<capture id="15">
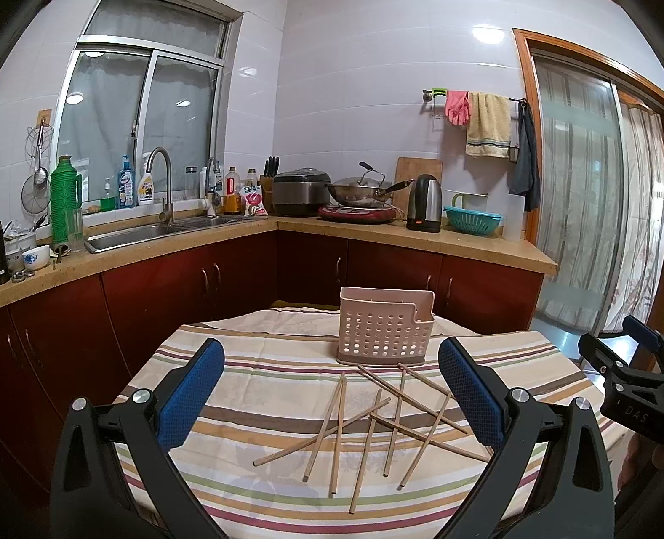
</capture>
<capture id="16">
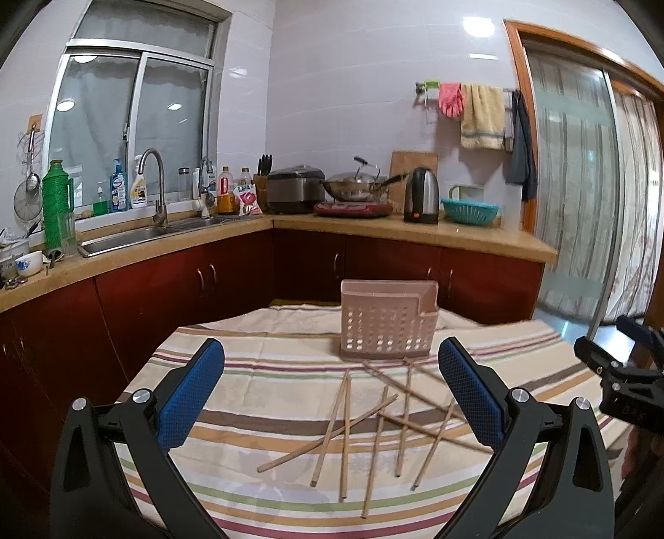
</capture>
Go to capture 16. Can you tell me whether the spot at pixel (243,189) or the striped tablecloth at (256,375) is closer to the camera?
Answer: The striped tablecloth at (256,375) is the nearer one.
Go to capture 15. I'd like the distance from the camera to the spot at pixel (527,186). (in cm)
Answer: Close to 93.5 centimeters.
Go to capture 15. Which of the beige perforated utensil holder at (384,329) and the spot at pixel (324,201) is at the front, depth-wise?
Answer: The beige perforated utensil holder at (384,329), I think.
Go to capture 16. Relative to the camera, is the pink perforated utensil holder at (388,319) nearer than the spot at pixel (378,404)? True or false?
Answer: false
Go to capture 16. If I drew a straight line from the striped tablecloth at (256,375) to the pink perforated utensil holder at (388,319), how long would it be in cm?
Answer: Best guess: 25.9 centimeters.
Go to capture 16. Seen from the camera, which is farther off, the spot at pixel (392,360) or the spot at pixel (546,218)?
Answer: The spot at pixel (546,218) is the more distant one.
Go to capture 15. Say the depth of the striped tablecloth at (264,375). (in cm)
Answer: 44.7 centimeters, roughly.
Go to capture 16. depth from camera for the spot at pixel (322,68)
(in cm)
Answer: Maybe 136.2 centimeters.
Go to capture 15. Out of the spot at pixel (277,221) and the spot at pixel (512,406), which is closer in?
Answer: Closer: the spot at pixel (512,406)
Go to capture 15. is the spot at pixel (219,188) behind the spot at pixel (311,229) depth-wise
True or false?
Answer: true
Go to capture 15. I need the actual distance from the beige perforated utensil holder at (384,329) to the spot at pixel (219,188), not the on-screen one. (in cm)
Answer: I'd say 124.3 centimeters.
